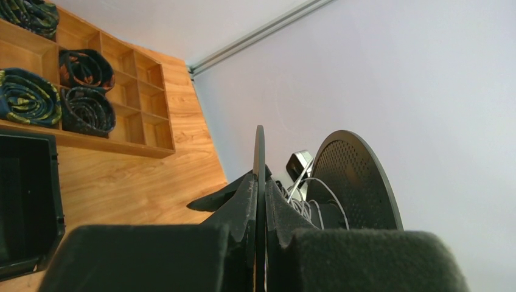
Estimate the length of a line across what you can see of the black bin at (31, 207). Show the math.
Real span ≈ 18.1 cm
Opposite edges: (32, 133), (32, 272)
Apparent span = 272 − 133 = 139 px
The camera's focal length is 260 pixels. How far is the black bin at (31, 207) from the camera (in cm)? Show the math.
Distance from the camera = focal length × real span ÷ apparent span = 260 × 18.1 ÷ 139 = 33.9 cm
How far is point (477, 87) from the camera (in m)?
0.680
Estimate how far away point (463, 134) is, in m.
0.700
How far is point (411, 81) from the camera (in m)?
0.737
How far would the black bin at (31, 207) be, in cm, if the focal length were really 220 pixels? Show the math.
Distance from the camera = focal length × real span ÷ apparent span = 220 × 18.1 ÷ 139 = 28.6 cm
